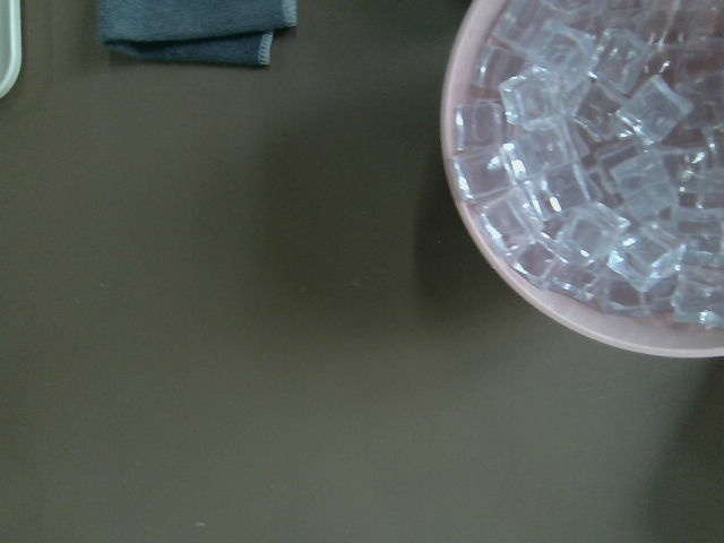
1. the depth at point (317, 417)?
approximately 34.8 cm
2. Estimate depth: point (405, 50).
approximately 32.2 cm
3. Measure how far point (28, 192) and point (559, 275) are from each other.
approximately 35.4 cm
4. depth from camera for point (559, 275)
approximately 25.2 cm
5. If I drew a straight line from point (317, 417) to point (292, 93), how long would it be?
approximately 21.3 cm
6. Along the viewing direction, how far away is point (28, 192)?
approximately 36.7 cm
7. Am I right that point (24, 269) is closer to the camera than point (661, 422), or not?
no
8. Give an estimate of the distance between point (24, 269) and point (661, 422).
approximately 43.7 cm
